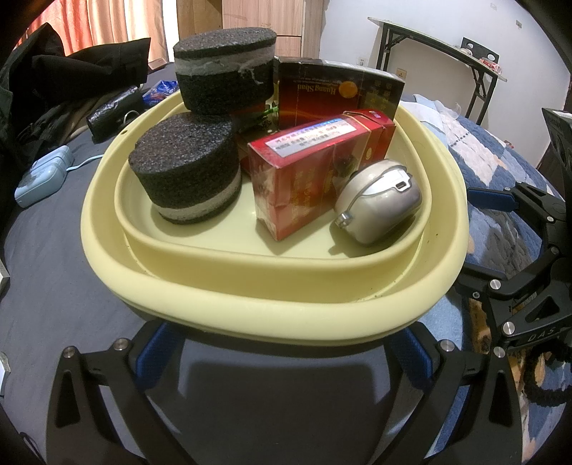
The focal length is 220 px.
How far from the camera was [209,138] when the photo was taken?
3.95 inches

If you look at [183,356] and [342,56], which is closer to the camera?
[183,356]

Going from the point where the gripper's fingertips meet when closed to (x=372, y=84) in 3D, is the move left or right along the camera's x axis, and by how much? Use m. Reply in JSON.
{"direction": "right", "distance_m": 0.053}

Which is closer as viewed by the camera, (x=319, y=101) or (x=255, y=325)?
(x=255, y=325)

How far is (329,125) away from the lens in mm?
96

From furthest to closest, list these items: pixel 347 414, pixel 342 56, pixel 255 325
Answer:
pixel 342 56, pixel 347 414, pixel 255 325

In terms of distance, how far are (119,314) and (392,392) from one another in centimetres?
16.4

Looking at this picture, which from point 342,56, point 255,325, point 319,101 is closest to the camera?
point 255,325

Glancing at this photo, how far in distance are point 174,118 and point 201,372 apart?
148mm

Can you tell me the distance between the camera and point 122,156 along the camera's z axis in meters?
0.118

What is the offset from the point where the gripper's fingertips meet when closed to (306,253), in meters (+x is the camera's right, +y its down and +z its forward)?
(0.012, -0.026, -0.015)

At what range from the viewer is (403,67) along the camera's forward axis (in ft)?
3.800

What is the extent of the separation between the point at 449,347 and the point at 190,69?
18.3cm

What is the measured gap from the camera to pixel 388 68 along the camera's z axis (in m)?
1.233

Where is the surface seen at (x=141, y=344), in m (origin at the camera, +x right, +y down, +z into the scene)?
(-0.058, 0.043, 0.068)

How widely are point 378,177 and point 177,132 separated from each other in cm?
10.9

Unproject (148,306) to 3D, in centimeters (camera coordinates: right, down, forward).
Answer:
(-4.7, 2.4, 6.4)

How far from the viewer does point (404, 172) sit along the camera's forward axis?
0.091 metres

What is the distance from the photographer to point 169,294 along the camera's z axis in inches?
2.51

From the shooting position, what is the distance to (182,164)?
3.59 inches

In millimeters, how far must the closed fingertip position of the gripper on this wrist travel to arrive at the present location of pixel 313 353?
42

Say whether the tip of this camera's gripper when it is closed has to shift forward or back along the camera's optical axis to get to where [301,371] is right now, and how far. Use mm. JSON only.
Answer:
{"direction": "back", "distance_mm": 36}

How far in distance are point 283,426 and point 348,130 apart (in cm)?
14.7

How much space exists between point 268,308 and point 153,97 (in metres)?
0.325

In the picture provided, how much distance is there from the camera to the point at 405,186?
3.53 inches

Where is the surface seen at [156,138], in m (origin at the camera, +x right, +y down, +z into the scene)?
(-0.074, -0.058, 0.104)

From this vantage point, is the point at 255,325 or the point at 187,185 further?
the point at 187,185
